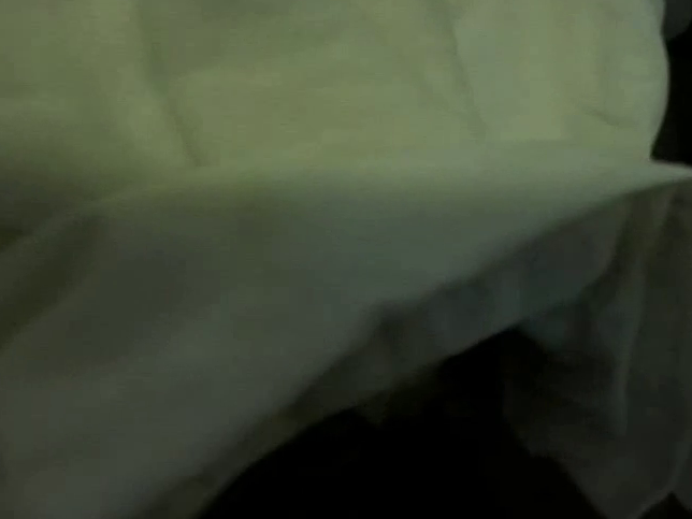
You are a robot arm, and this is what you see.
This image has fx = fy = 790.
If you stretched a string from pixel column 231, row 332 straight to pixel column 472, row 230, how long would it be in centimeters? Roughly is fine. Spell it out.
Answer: four centimetres
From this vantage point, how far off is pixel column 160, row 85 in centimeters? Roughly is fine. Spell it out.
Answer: twelve centimetres
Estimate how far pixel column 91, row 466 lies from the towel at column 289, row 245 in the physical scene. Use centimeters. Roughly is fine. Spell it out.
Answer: four centimetres
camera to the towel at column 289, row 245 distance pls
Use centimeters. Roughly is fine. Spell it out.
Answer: twelve centimetres
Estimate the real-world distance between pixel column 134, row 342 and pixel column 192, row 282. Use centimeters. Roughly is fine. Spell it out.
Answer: one centimetre
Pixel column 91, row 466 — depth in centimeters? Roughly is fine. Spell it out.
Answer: eleven centimetres
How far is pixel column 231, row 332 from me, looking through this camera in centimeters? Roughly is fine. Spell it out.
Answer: eleven centimetres
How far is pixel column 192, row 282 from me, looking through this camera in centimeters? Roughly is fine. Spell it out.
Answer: eleven centimetres
